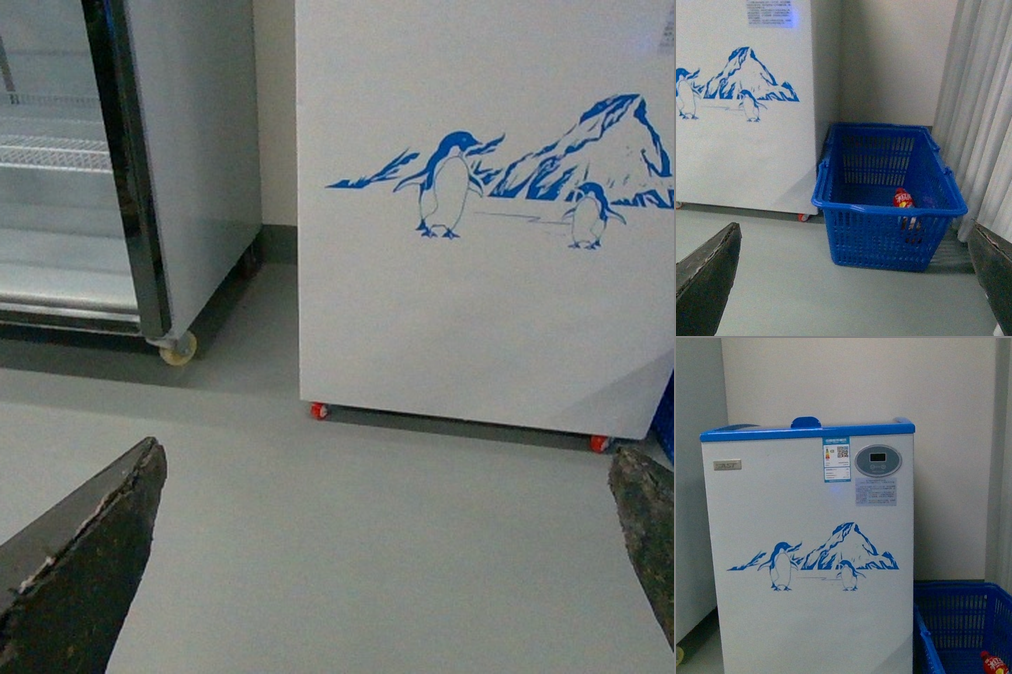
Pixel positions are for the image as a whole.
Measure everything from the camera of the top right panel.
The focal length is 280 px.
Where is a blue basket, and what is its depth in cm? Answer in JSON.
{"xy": [879, 241], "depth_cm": 70.2}
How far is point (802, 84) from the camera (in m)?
0.64
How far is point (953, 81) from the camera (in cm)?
89.1
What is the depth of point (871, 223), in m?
0.66
